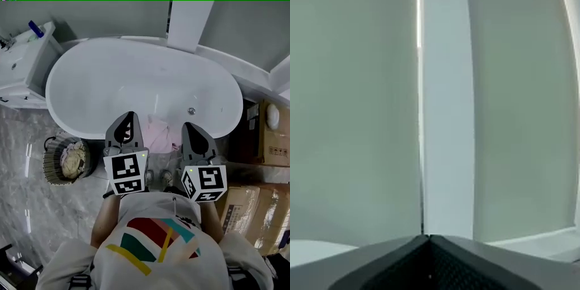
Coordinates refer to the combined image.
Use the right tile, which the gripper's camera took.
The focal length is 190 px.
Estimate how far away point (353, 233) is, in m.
0.90
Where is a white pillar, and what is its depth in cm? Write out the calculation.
Location: (439, 75)
Edge pixels: (419, 72), (473, 72)
Apparent span = 473 - 419 = 54 px
Physical span ~ 23.3 cm
Depth = focal length * physical span / apparent span = 190 * 23.3 / 54 = 82.0 cm
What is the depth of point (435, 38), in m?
0.77
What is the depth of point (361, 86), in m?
0.87
